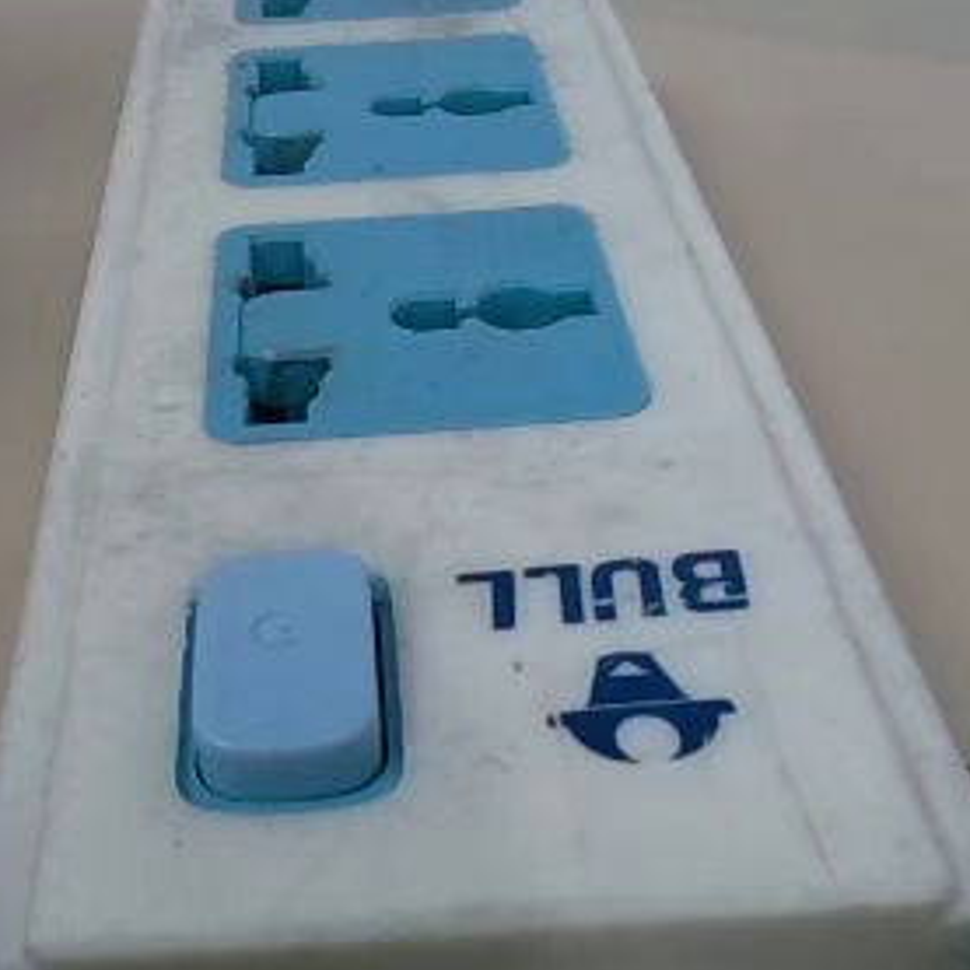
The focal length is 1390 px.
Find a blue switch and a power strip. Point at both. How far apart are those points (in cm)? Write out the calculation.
Blue switch: pixel (285, 681), depth ≈ 7.6 cm
Power strip: pixel (481, 793), depth ≈ 7.4 cm
Gap across the image ≈ 1.2 cm
Depth gap = 7.6 - 7.4 = 0.2 cm
Distance = √(gap across the image² + depth gap²) = √(1.2² + 0.2²) = 1.2 cm
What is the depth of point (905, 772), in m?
0.07
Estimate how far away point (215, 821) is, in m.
0.07
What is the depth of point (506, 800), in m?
0.07
